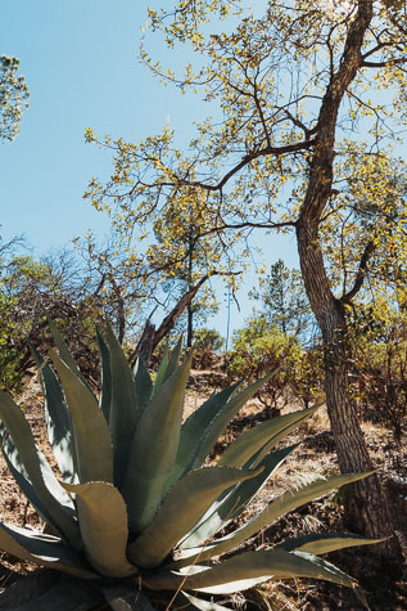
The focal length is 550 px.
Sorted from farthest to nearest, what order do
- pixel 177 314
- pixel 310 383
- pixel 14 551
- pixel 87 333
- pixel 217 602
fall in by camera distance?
pixel 87 333 → pixel 177 314 → pixel 310 383 → pixel 217 602 → pixel 14 551

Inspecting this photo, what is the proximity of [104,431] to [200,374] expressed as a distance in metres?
7.68

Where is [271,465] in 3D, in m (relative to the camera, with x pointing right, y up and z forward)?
(0.31, -0.72, 2.50)

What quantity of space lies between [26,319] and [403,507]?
195 inches

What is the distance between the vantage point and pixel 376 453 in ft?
14.8

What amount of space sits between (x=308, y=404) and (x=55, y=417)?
555 centimetres

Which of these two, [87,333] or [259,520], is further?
[87,333]

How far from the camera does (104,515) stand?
1777 millimetres

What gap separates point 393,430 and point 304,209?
8.72 feet

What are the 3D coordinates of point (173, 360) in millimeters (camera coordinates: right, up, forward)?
(-147, -274, 2760)

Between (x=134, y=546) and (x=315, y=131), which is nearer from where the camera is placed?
(x=134, y=546)

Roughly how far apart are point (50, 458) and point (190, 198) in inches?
96.4

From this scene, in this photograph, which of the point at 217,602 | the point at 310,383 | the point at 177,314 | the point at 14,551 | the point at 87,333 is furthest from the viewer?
the point at 87,333

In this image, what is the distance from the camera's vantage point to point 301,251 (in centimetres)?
426

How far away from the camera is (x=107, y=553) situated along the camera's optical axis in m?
1.96

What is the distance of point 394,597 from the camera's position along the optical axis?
2942mm

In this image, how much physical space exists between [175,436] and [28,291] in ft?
19.2

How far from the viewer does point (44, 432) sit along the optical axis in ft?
15.2

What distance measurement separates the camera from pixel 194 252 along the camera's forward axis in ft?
16.4

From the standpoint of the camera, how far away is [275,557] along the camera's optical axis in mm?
1955

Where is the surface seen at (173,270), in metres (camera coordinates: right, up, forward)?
(-0.26, 0.31, 4.86)

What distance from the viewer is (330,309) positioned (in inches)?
162

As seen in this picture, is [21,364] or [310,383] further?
[21,364]
